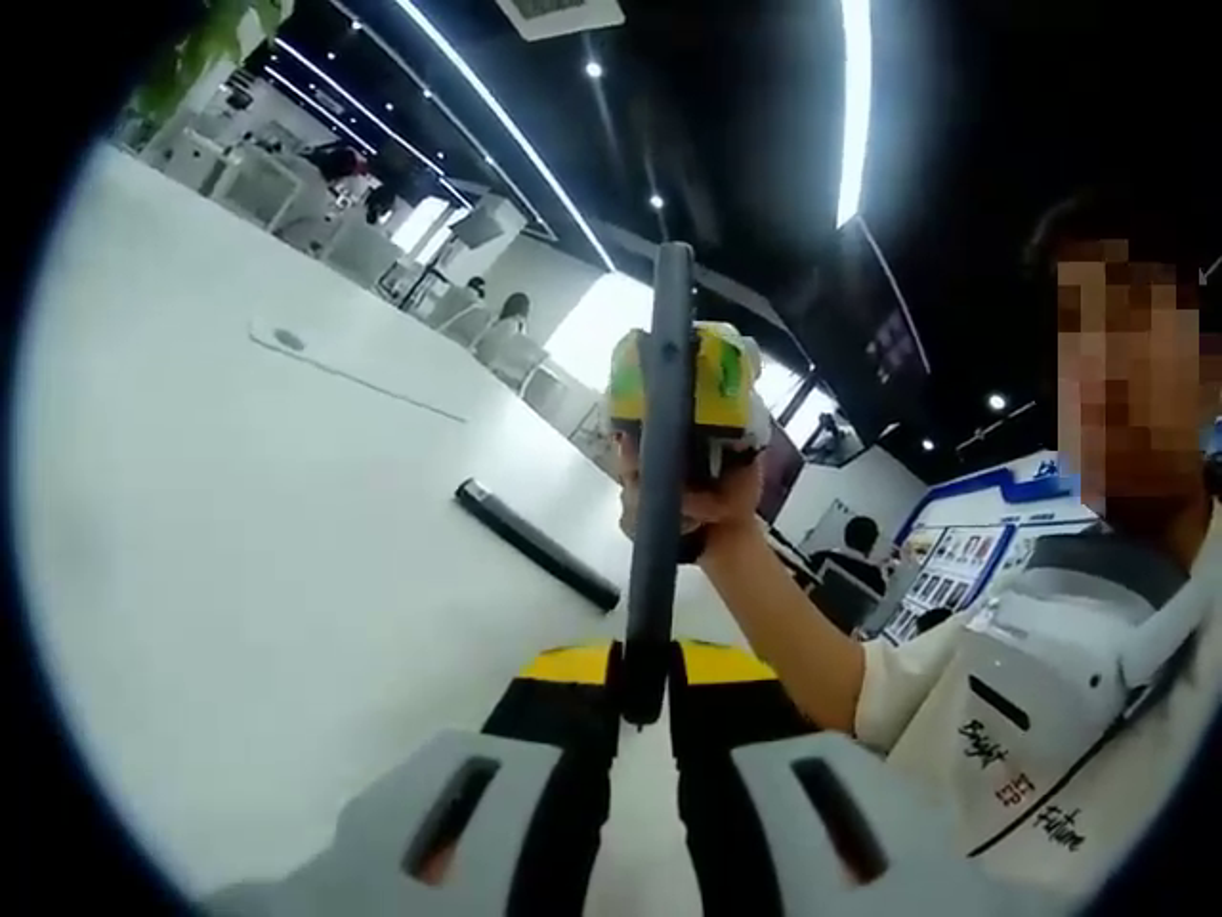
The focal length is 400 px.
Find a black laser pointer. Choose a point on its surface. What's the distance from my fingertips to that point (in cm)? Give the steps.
Where the fingertips would meet: at (630, 620), depth ~ 12.4 cm
Black laser pointer: at (537, 545), depth ~ 28.9 cm
Ahead = object depth - fingertip depth = 28.9 - 12.4 = 16.5 cm
Right of the fingertips ~ -7.2 cm
Down from the fingertips ~ 0.9 cm
Total distance = sqrt(ahead**2 + right**2 + down**2) = sqrt(16.5**2 + (-7.2)**2 + 0.9**2) = 18.0 cm
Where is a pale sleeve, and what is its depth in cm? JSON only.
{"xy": [911, 692], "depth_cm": 24.9}
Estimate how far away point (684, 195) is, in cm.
318.6
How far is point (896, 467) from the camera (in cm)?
399.5
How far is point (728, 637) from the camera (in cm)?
42.8
